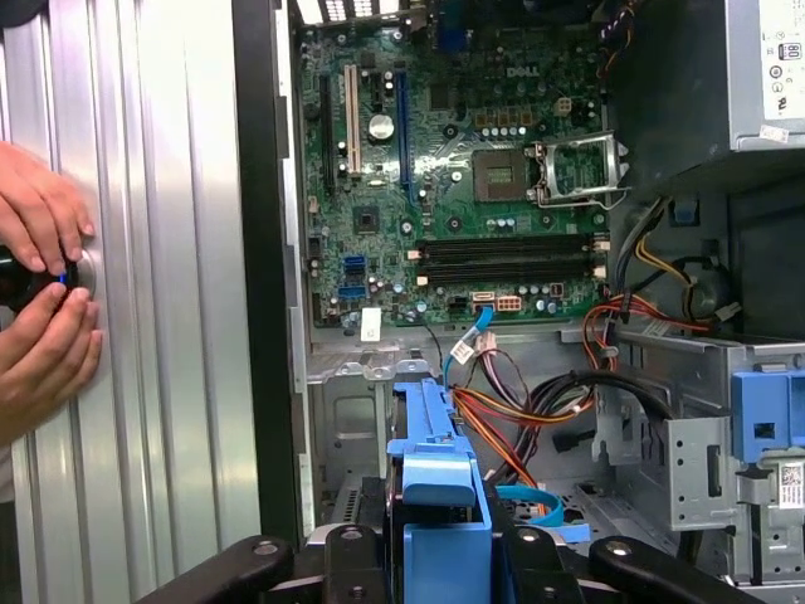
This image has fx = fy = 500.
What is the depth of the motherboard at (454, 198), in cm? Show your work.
True size ~ 21.8 cm
Edge pixels: (451, 52), (457, 321)
Size in the image = sqrt((457 - 451)**2 + (321 - 52)**2) = 269 px
Distance from the camera = focal length * true size / size in the image = 500 * 21.8 / 269 = 40.5 cm
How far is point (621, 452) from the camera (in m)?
0.367
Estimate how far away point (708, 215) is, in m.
0.414
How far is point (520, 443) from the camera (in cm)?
36.3
